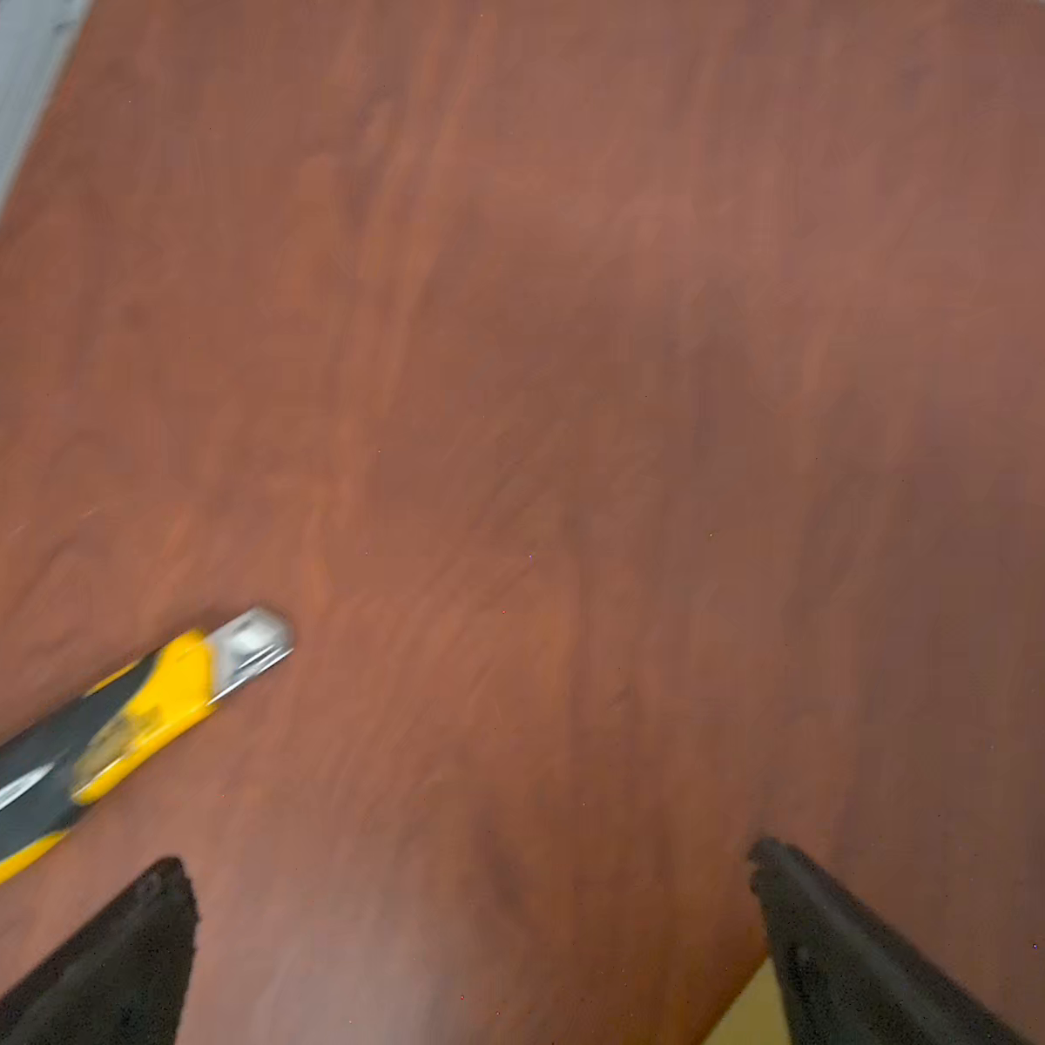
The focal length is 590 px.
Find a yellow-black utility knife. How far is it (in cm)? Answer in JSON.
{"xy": [10, 807], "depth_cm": 19.4}
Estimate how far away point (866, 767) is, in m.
0.199
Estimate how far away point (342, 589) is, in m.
0.219
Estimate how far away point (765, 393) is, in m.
0.221
